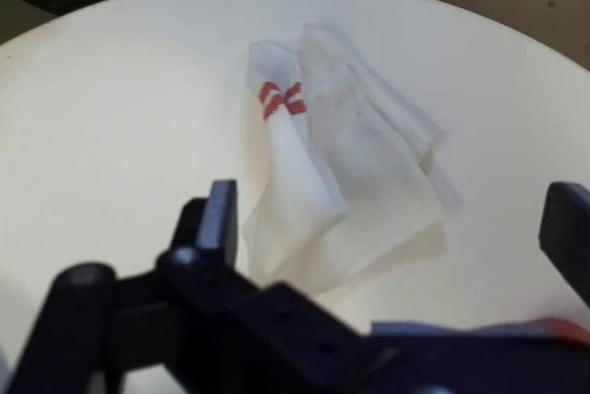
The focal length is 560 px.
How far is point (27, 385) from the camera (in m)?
0.082
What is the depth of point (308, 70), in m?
0.449
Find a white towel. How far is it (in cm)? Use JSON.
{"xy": [355, 196], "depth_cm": 45.5}
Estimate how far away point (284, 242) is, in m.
0.448
